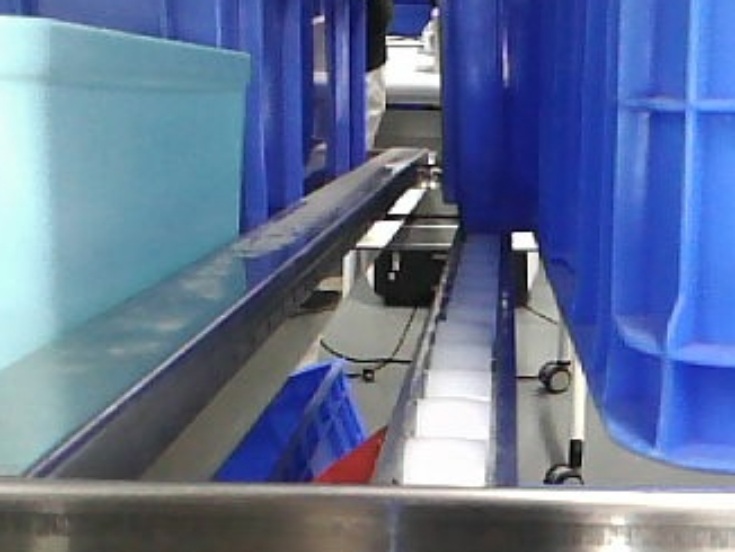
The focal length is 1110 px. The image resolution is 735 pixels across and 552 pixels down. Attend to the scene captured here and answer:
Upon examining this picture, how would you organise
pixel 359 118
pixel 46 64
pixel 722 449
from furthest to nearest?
pixel 359 118
pixel 46 64
pixel 722 449

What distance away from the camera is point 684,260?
0.24 metres

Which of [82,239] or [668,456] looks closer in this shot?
[668,456]

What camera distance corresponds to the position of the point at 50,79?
12.98 inches

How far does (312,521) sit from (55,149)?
18.7 cm

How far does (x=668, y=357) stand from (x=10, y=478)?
0.14 metres

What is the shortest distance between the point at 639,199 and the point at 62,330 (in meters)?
0.19

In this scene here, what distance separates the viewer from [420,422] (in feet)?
1.20

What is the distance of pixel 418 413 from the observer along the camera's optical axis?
37.8 cm

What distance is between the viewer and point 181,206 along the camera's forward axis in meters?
0.45

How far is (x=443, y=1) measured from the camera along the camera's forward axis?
68.9cm

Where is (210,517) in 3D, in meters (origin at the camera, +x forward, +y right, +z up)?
(0.199, -0.027, -0.043)

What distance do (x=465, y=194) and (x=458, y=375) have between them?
0.34 meters

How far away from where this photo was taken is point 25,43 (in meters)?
0.31

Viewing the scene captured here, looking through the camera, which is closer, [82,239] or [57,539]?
[57,539]

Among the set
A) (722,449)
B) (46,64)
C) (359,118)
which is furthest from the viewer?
(359,118)

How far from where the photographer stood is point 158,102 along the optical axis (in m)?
0.40

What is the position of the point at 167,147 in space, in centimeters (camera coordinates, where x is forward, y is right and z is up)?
(42.2, -7.2, 4.7)

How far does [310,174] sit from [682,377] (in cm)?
43.9

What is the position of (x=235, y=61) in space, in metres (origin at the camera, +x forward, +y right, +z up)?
(0.501, -0.057, 0.093)

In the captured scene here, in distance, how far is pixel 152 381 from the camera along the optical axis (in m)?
0.32

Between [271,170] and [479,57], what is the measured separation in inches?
6.82
